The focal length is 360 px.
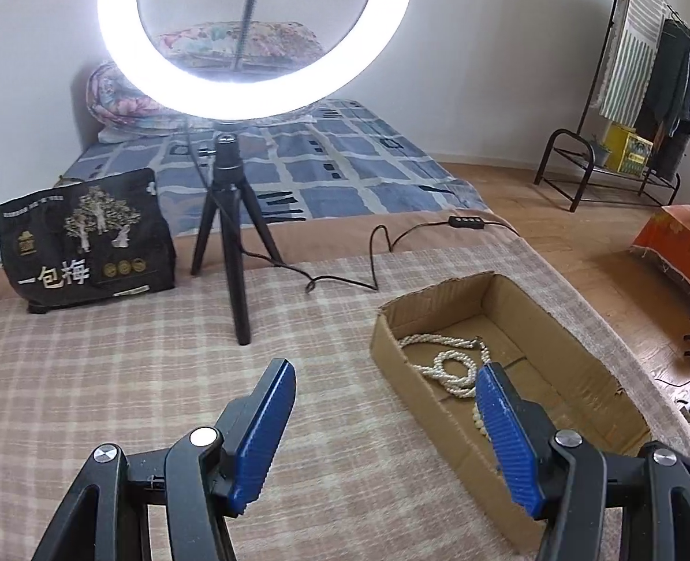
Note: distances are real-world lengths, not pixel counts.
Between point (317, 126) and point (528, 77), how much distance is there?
138.6 cm

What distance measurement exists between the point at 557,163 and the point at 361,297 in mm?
2139

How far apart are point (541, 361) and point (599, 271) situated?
113.7 cm

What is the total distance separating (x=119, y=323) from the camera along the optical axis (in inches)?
13.68

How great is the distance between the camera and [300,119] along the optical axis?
3.442ft

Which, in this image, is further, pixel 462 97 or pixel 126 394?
pixel 462 97

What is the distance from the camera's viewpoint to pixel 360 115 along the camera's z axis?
47.95 inches

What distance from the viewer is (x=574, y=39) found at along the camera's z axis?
1.41m

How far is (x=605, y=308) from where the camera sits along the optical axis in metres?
0.98

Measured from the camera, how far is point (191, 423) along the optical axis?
0.903 ft

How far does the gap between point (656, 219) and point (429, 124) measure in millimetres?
1220

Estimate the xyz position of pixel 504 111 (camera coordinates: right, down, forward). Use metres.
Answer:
(0.868, -0.947, 1.684)

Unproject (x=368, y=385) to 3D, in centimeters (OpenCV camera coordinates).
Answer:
(2.1, 9.9, 32.8)

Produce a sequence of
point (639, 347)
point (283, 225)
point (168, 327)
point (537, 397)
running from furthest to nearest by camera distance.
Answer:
point (639, 347)
point (283, 225)
point (168, 327)
point (537, 397)

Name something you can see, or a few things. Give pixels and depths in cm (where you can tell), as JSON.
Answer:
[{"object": "clothes rack", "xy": [653, 103], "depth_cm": 130.2}, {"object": "pearl necklace", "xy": [448, 366]}, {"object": "black snack bag", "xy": [85, 241], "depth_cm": 32.6}]

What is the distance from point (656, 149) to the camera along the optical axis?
5.104ft

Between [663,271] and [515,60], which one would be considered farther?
[515,60]

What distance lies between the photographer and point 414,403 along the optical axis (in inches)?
11.38
